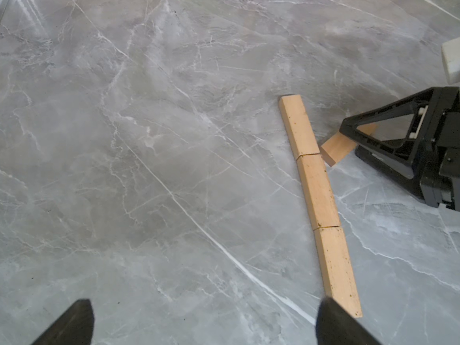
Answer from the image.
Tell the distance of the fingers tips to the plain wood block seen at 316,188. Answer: 9 inches
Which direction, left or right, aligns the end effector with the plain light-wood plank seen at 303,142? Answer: Right
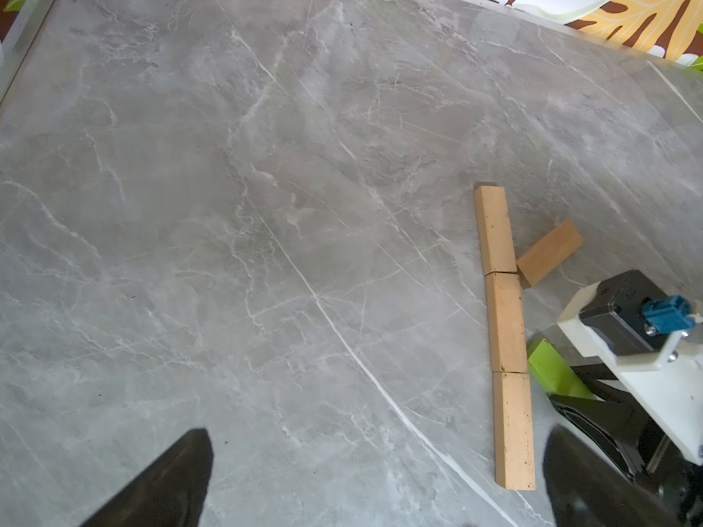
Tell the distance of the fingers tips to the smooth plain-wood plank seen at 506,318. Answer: 9 inches
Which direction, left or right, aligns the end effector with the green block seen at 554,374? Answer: Right
